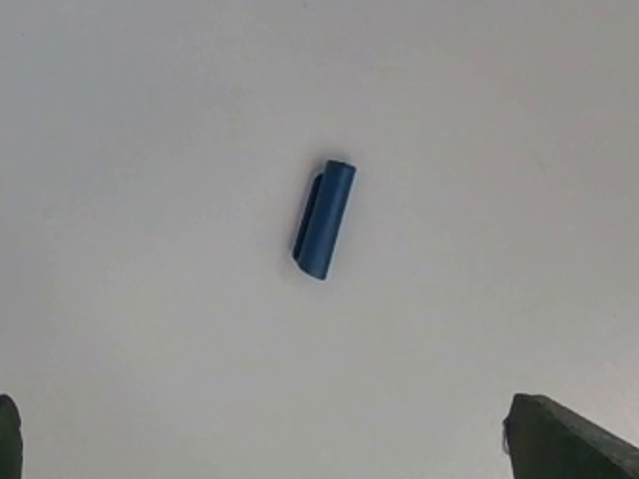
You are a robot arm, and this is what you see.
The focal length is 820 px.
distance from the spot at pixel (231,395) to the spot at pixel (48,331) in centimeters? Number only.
7.8
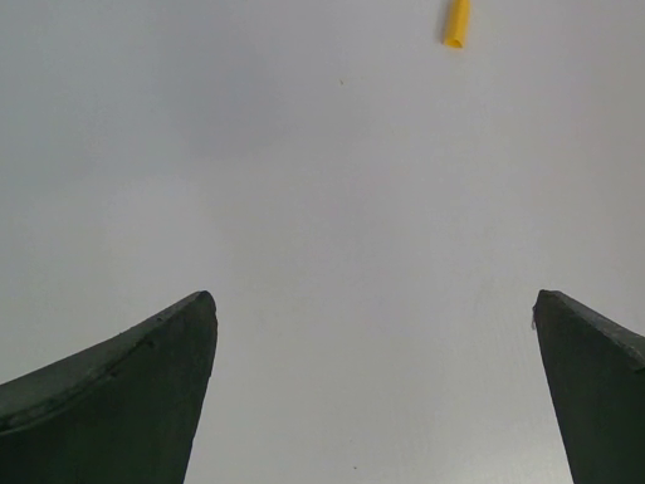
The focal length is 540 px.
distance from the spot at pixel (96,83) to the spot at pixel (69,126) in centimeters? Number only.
3.0
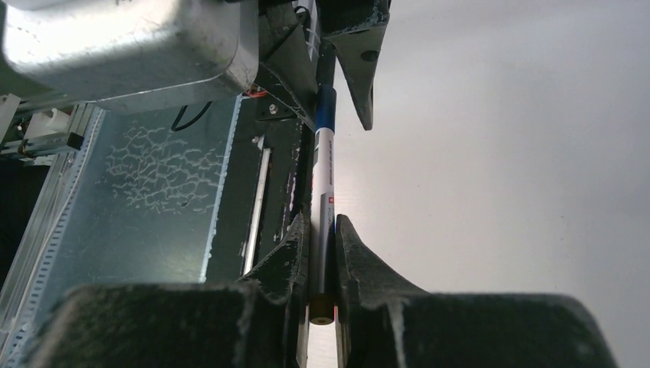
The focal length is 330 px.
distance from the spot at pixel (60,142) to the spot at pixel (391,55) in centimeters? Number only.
66.8
